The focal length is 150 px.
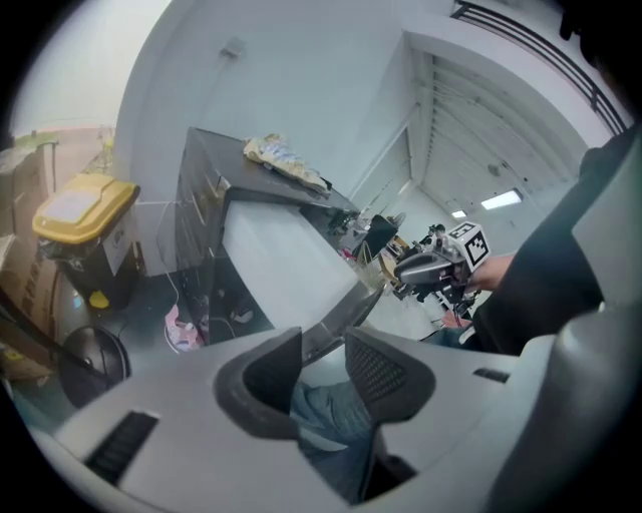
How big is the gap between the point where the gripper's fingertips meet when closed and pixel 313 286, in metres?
0.116

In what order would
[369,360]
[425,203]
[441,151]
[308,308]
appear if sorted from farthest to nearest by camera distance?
[425,203]
[441,151]
[308,308]
[369,360]

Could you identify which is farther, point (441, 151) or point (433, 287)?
point (441, 151)

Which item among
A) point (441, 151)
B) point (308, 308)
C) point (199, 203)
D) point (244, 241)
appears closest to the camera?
point (308, 308)

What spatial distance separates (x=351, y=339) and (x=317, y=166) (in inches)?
57.35

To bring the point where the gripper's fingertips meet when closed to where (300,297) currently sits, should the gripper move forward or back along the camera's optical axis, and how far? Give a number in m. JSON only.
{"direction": "forward", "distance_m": 0.091}

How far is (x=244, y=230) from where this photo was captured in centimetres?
21.8

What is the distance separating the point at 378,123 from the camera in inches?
50.03

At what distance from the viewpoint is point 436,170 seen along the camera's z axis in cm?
311.4

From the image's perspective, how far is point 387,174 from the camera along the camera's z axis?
2.979 metres

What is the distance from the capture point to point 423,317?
295.2 centimetres

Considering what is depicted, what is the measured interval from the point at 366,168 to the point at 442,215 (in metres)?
4.094

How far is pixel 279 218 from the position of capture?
0.885 feet

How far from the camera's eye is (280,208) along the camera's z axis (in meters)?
0.289

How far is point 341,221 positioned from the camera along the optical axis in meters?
0.546

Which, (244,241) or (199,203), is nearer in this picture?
(244,241)

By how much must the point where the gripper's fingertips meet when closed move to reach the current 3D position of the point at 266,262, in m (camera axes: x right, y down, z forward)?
(-0.087, -0.044, 0.099)

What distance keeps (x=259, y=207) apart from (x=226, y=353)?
23.7 centimetres

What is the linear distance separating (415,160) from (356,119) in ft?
10.154

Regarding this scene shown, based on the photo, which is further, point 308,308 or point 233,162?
point 233,162

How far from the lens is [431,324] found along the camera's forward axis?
2968 mm

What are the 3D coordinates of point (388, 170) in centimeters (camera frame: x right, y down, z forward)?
(145.2, -184.7, 286.3)

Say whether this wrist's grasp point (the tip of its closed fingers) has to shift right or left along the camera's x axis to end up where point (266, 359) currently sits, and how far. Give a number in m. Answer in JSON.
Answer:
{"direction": "left", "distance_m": 0.039}

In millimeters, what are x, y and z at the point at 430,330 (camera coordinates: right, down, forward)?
(2434, 1665, 2737)

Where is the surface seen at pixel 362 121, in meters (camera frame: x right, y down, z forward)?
(0.389, -1.279, 1.129)

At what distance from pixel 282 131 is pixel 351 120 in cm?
69.1

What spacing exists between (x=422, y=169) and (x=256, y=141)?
493.9 cm
